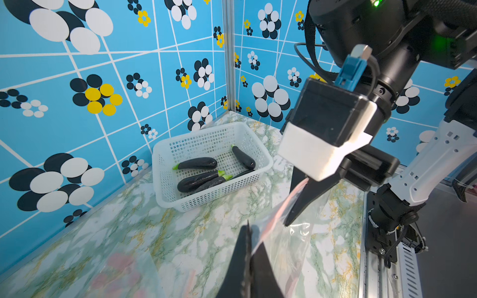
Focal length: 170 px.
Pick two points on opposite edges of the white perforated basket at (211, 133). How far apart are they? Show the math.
True size: about 36.4 cm
Edge pixels: (153, 184), (259, 139)
Size in pixels = sqrt((259 - 153)^2 + (184 - 139)^2) = 115 px
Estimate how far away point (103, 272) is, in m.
0.399
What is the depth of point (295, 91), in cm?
79.7
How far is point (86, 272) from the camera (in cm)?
39.9
